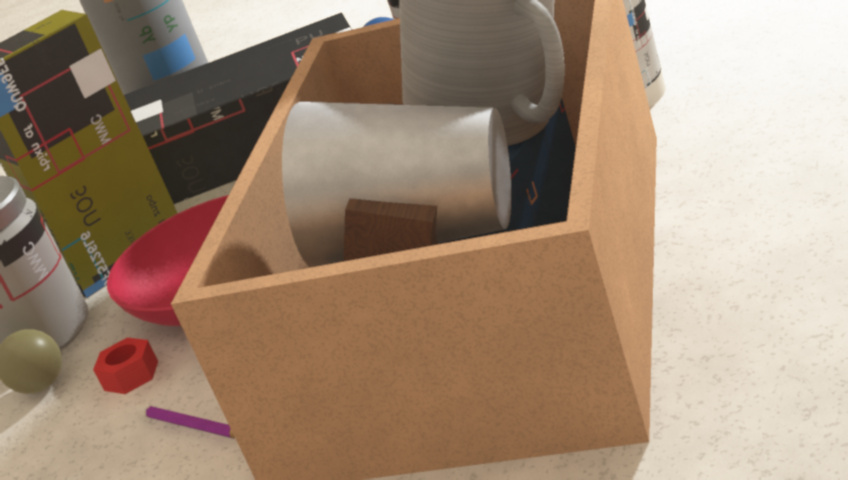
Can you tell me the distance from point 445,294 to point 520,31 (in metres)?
0.184

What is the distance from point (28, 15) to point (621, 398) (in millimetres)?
1179

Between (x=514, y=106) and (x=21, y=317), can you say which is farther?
(x=21, y=317)

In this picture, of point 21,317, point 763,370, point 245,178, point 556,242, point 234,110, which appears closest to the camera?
point 556,242

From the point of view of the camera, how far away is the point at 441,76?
743mm

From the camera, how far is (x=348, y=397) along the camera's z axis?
65.4 centimetres

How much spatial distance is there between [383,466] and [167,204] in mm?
361

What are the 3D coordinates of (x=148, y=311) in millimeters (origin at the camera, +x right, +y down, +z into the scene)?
(-166, 43, 825)

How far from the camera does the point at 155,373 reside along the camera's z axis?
0.829m

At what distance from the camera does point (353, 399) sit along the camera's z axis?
0.654 metres

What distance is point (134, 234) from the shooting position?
3.132 feet

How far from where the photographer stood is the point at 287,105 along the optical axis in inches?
31.65

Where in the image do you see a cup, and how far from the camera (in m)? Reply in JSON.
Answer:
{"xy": [392, 169], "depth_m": 0.668}

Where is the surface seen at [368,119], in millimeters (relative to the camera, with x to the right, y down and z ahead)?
(-28, -60, 682)

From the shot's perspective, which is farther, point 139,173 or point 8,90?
point 139,173

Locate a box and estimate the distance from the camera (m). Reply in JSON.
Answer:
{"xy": [77, 146], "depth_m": 0.913}

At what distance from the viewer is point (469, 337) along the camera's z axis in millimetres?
623

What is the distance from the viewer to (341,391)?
0.652 metres

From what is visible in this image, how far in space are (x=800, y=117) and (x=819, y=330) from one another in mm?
224
